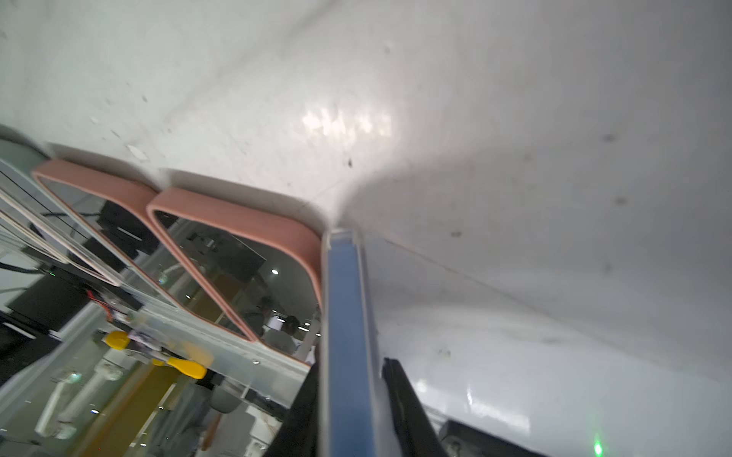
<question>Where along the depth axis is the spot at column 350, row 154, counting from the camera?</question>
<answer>approx. 5.9 cm</answer>
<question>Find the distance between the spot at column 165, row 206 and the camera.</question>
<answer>approx. 8.6 cm</answer>
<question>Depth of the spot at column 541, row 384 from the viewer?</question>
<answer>approx. 10.3 cm</answer>
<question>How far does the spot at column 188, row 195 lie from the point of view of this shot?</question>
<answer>approx. 8.9 cm</answer>
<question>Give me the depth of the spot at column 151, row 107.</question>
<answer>approx. 6.9 cm</answer>
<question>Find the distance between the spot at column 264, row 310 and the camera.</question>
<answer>approx. 14.7 cm</answer>
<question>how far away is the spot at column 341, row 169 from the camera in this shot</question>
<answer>approx. 6.3 cm</answer>
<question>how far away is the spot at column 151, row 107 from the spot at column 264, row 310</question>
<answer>approx. 10.7 cm</answer>
